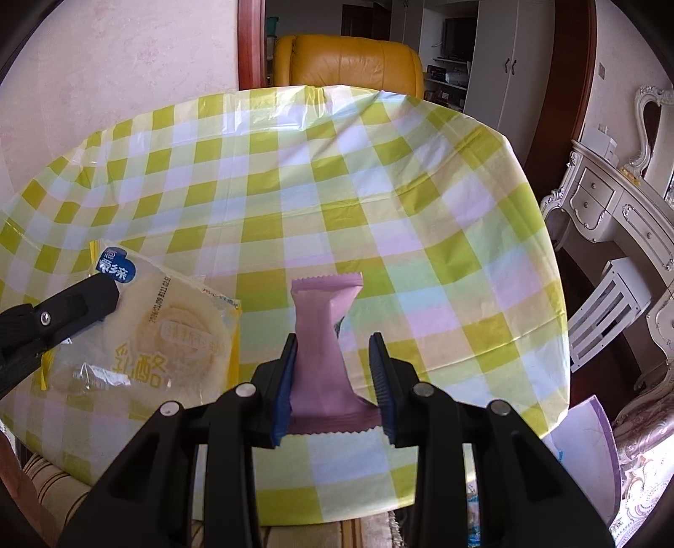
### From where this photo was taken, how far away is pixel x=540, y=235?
213 millimetres

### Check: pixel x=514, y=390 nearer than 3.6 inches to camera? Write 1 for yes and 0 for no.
0

